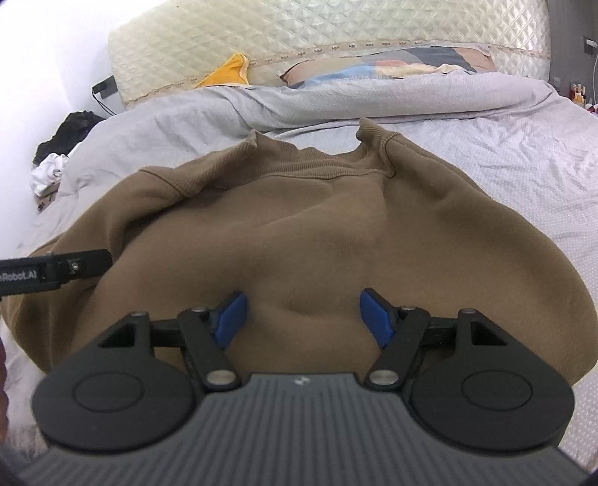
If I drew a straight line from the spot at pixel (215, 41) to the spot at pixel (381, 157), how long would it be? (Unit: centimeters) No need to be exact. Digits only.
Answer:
88
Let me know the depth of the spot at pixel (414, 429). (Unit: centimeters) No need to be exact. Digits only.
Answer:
4
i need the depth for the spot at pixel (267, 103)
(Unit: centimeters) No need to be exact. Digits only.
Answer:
55
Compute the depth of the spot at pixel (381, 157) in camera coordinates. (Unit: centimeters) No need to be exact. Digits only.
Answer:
22
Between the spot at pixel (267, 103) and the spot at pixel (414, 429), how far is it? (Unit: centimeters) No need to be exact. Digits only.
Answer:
61
